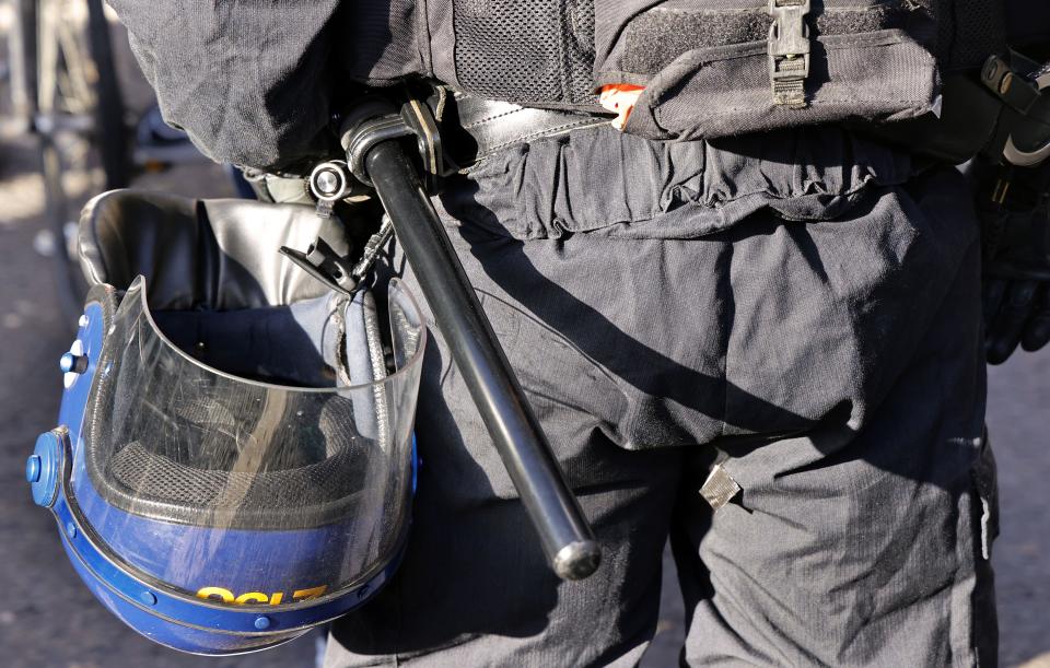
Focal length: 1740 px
Question: will need to grip the blue helmet, how wide is it
Answer: 1.0 ft

Question: Tell me the width of the black baton in the real world.
Answer: 0.1 ft

Question: Not the pixel distance, the real one: how far is the black baton near [482, 363] from the blue helmet near [233, 457]?
Answer: 0.7 ft

